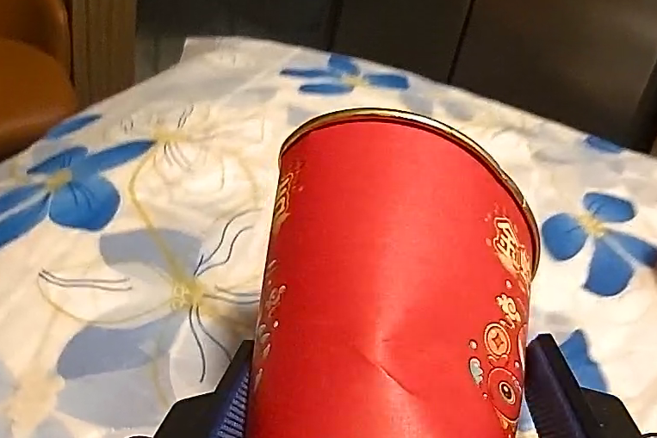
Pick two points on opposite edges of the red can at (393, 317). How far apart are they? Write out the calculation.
Actual size ≈ 5.5 cm
Edges: (261, 299), (525, 335)
Size in pixels = √((525 - 261)² + (335 - 299)²) = 266 px
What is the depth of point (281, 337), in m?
0.09
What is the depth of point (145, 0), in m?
0.85
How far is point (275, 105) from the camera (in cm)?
31.9
